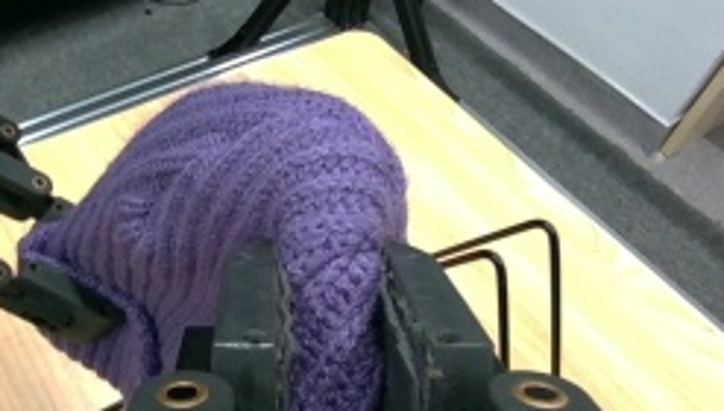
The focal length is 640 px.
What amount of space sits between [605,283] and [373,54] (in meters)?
0.27

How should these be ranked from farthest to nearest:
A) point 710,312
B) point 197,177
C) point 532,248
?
1. point 710,312
2. point 532,248
3. point 197,177

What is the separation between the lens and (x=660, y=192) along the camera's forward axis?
1.41 meters

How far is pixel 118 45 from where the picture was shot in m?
1.49

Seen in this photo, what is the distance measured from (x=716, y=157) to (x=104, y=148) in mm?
1413

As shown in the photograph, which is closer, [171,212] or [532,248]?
[171,212]

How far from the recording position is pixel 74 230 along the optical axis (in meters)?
0.20

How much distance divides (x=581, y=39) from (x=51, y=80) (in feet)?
3.88

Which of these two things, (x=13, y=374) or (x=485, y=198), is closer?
(x=13, y=374)

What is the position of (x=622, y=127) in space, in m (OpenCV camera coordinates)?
(0.561, -0.166, 1.503)

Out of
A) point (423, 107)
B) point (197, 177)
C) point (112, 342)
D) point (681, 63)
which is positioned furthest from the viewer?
point (681, 63)

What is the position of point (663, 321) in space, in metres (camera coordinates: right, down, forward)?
(0.193, 0.076, 0.439)

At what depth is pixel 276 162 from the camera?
12.5cm

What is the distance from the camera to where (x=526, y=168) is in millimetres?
513

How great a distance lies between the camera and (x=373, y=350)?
90 millimetres

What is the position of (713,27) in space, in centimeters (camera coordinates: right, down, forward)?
(63.7, -32.3, 129.7)

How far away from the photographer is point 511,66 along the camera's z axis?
162.1 cm

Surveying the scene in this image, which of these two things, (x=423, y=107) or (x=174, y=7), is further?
(x=174, y=7)

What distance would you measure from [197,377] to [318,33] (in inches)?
61.93

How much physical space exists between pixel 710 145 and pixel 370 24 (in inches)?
32.06

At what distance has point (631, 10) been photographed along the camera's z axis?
139.7 centimetres

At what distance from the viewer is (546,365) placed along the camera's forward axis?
40.0 centimetres

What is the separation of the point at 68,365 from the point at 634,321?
13.97 inches
